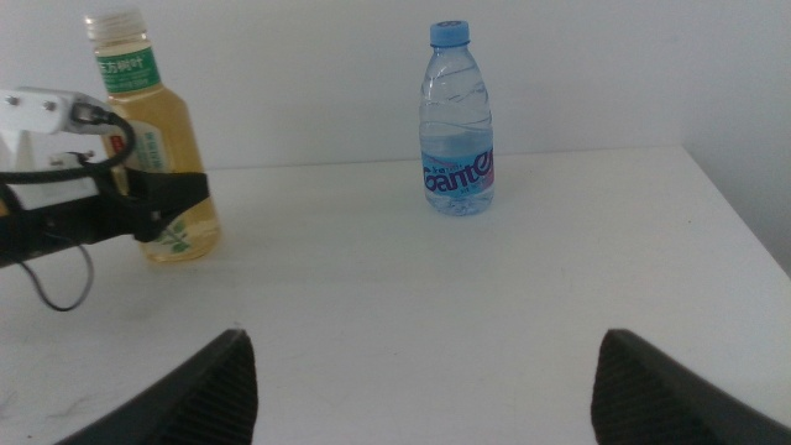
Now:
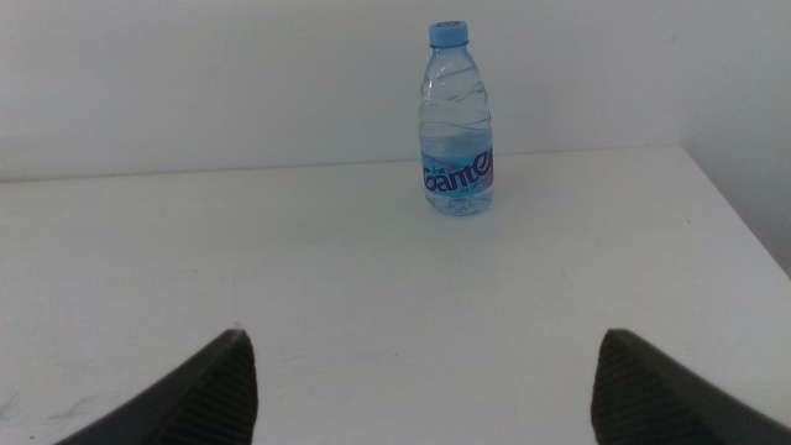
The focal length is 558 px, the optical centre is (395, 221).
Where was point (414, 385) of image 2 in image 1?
[414, 384]
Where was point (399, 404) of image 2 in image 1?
[399, 404]
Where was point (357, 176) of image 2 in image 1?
[357, 175]
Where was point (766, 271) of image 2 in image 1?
[768, 271]
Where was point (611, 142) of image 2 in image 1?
[611, 142]
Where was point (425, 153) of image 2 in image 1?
[426, 153]
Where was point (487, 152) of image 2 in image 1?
[488, 152]
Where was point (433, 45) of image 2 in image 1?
[434, 44]
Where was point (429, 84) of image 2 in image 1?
[430, 84]
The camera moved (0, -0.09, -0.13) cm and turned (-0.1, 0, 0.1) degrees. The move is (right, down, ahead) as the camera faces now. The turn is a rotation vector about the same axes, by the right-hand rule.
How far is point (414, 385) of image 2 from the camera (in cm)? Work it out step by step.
In image 1: (414, 384)
Lens distortion: small
Corrected for the turn = (414, 384) rotated by (0.1, 0, -0.1) degrees = (414, 383)
Shift in y = 383 - 385 = -2 px, too small to triangulate
Depth: about 34.3 cm
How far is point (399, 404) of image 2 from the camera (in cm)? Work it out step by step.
In image 1: (399, 404)
Lens distortion: small
Corrected for the turn = (399, 404) rotated by (0.1, 0, -0.1) degrees = (399, 403)
Shift in y = 403 - 404 = -1 px, too small to triangulate
Depth: about 33.1 cm
